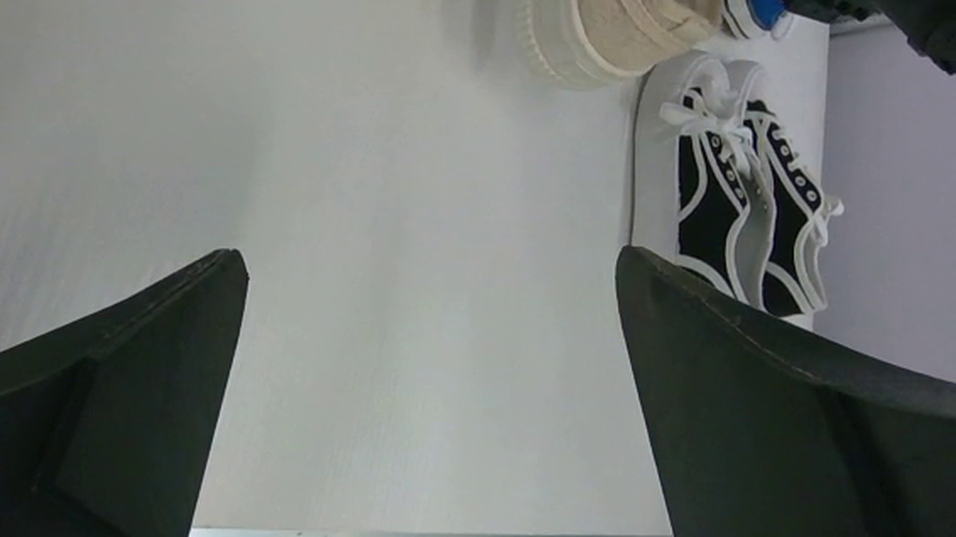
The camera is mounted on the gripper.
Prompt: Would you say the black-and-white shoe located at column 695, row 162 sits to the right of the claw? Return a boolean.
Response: True

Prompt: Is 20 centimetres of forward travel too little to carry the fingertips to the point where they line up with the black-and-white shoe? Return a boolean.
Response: True

